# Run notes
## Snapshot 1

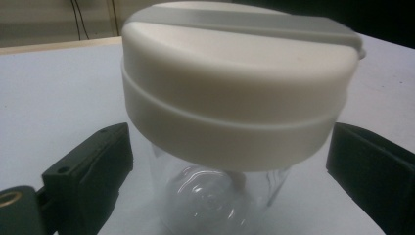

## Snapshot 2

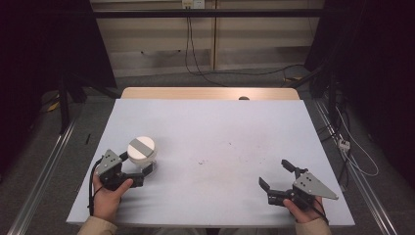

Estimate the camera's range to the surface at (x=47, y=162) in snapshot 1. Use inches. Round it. 6in.
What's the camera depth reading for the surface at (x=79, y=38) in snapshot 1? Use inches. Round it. 49in.
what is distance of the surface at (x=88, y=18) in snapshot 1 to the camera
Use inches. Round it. 48in.
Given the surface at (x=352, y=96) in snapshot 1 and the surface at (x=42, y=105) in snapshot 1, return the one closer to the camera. The surface at (x=42, y=105) in snapshot 1.
